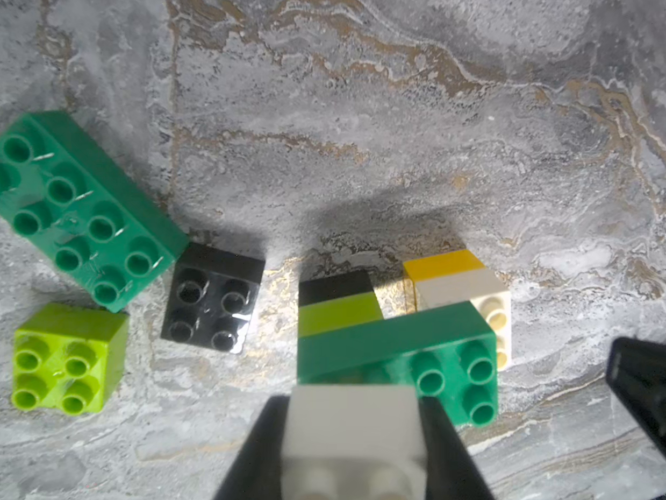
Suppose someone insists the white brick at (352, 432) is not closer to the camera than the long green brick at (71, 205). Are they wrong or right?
wrong
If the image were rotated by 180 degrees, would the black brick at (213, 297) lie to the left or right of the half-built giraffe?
right
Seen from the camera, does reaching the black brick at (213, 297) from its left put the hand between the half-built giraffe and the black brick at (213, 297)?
no
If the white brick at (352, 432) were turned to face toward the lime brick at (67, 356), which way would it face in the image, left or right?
left
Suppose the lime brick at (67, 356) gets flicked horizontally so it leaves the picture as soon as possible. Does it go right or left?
left
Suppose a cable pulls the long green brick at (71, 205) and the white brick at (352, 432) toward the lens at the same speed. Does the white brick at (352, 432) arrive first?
yes
